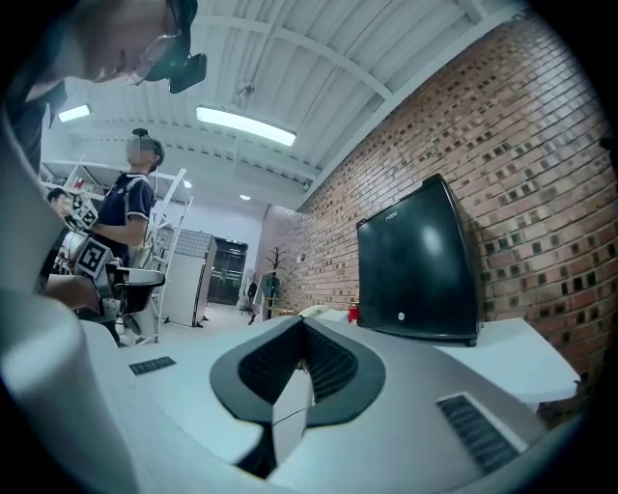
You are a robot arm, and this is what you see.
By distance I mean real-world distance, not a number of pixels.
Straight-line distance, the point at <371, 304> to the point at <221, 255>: twenty-one feet.
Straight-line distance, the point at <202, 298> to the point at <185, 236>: four feet.
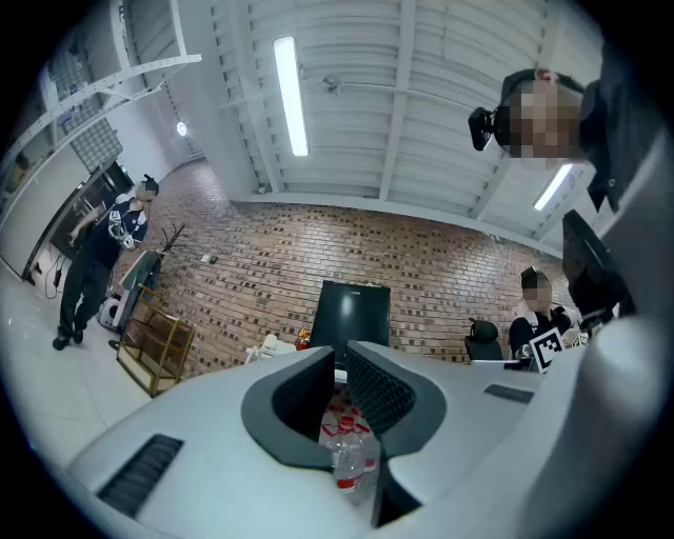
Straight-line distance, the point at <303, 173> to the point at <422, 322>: eight feet.
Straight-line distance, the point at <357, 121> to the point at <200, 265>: eight feet.
